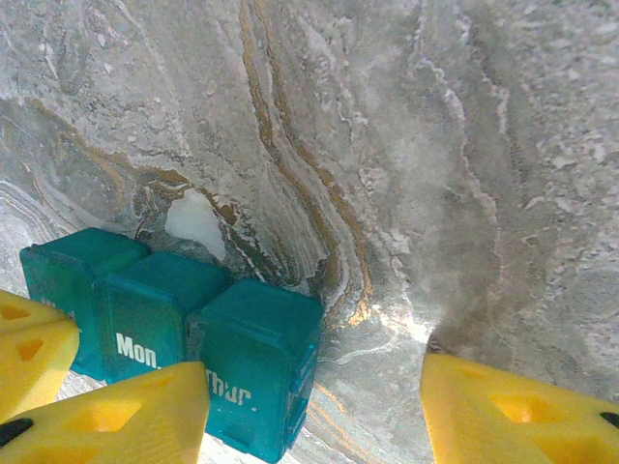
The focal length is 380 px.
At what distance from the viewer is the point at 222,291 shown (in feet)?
0.340

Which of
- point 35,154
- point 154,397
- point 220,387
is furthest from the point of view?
point 35,154

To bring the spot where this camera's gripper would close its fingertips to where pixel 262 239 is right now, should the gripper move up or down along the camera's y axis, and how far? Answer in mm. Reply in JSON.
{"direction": "up", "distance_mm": 34}

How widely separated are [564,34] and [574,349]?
6.2cm

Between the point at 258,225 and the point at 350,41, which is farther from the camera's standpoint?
the point at 258,225

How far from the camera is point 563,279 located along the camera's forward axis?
0.076 m

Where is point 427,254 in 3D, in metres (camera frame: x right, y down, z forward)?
(0.026, 0.005, 0.085)

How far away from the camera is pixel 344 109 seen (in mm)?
81

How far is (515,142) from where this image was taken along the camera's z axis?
7.1 cm

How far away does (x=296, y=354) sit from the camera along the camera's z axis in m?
0.083

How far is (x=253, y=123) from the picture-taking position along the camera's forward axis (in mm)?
91

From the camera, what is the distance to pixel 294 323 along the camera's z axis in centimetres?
8.8

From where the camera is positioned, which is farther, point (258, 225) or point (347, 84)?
point (258, 225)

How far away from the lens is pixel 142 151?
0.350ft

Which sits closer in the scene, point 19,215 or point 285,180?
point 285,180

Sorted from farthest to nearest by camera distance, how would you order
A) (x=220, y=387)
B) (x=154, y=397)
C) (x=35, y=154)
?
1. (x=35, y=154)
2. (x=220, y=387)
3. (x=154, y=397)

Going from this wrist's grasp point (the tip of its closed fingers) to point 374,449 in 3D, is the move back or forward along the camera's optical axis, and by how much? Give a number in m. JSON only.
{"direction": "forward", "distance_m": 0.018}

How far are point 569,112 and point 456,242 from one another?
0.031 meters

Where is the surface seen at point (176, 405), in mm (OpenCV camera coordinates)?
(-26, 34, 73)

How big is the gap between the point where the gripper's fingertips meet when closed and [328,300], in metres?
0.019

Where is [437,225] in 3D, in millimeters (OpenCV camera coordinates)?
(28, -1, 82)

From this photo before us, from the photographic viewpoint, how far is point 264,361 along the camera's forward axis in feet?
0.274

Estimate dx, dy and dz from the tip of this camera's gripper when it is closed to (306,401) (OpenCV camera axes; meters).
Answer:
(-0.002, 0.012, 0.012)

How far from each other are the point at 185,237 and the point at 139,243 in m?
0.017

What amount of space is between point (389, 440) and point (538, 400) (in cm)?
5.2

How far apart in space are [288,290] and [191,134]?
4.9 cm

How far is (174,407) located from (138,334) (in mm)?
31
